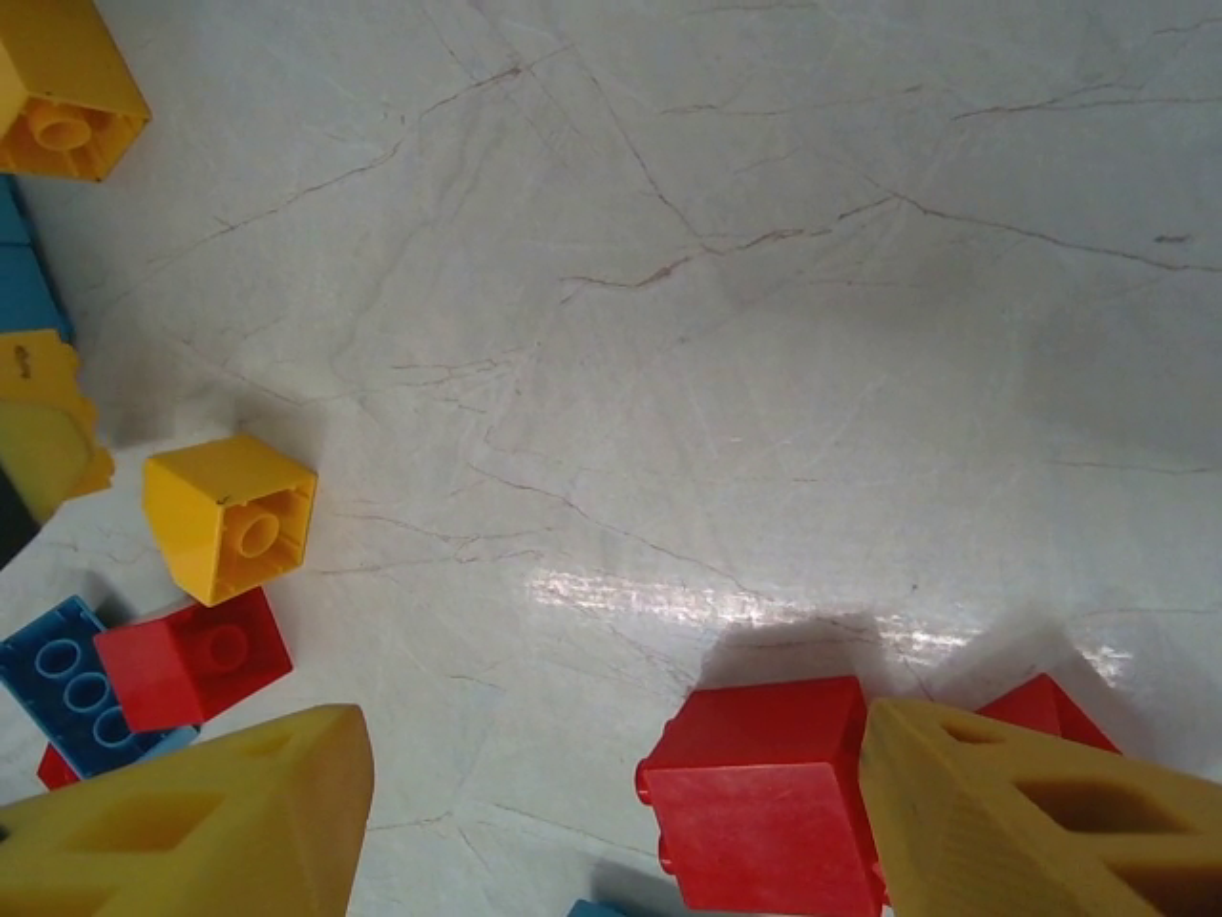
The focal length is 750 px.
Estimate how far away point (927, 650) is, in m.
0.148
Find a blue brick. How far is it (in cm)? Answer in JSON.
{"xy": [52, 673], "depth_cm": 24.9}
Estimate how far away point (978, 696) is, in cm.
14.6
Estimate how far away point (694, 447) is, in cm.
16.0
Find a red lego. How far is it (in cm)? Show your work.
Position in the image: (180, 667)
Endpoints: (180, 611), (212, 717)
Apparent span = √((212 - 180)² + (717 - 611)²) = 111 px
Real span ≈ 3.1 cm
Depth = focal length × real span / apparent span = 750 × 3.1 / 111 = 20.9 cm
